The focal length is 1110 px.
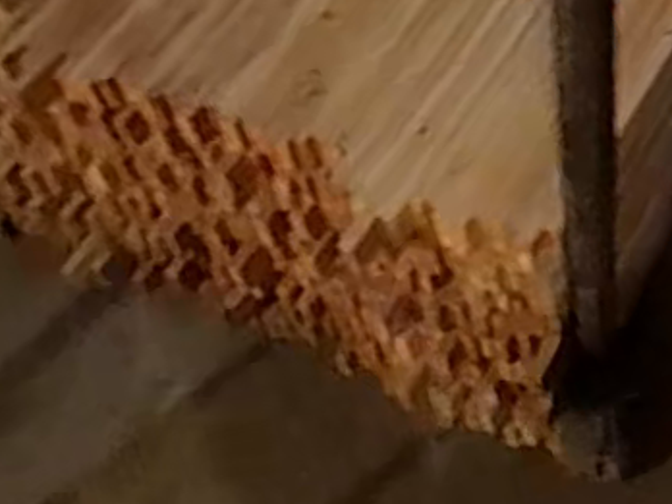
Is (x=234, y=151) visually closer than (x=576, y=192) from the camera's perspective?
No

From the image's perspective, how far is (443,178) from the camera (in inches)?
44.60

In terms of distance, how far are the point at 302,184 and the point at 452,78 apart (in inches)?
8.37

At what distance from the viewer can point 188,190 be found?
1.428m

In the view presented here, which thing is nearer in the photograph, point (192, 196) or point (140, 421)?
point (192, 196)

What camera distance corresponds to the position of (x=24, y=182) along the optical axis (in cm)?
163.9

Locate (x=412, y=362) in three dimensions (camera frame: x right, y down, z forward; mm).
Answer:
(94, 135, 1380)

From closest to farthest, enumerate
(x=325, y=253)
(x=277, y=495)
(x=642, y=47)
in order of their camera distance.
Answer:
1. (x=642, y=47)
2. (x=325, y=253)
3. (x=277, y=495)

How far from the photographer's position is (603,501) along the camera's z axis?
1.543 metres

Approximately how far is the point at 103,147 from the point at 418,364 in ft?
1.592

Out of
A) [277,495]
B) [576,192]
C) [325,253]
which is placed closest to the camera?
[576,192]

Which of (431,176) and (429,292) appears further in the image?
(429,292)

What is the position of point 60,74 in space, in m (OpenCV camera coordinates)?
(-0.329, -0.216, 1.401)

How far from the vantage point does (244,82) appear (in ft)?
4.614

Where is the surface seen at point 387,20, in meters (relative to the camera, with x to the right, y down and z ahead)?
(0.061, -0.284, 1.354)

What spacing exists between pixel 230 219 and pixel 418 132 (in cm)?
32.2

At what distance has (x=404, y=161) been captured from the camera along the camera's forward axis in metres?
1.183

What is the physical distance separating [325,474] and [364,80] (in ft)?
2.096

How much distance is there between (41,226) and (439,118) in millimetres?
783

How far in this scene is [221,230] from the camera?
143.9cm

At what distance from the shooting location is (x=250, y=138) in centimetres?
127.5

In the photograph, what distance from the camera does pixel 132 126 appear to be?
54.77 inches

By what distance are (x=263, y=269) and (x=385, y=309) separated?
0.189 metres
